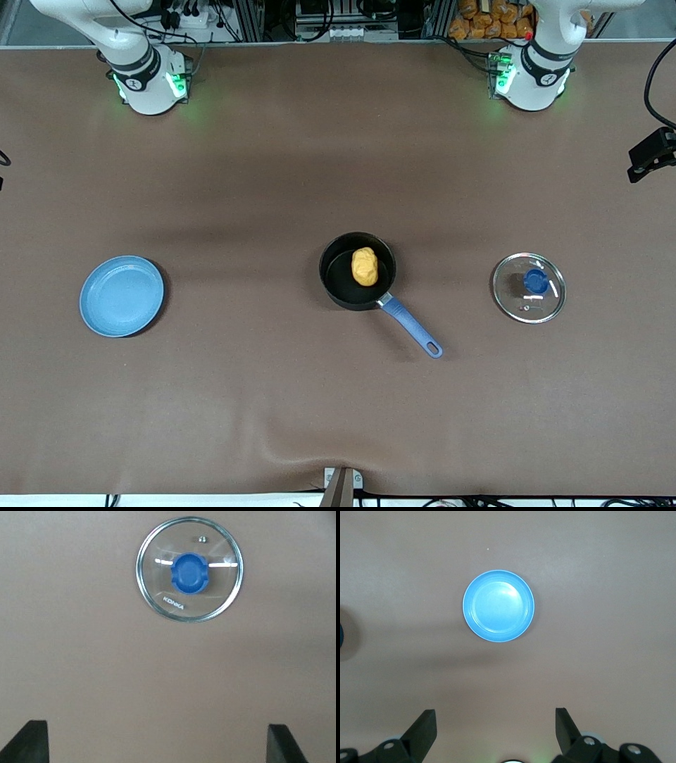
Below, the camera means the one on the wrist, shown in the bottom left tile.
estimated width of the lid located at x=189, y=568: 17.3 centimeters.
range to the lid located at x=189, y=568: 55.0 centimeters.
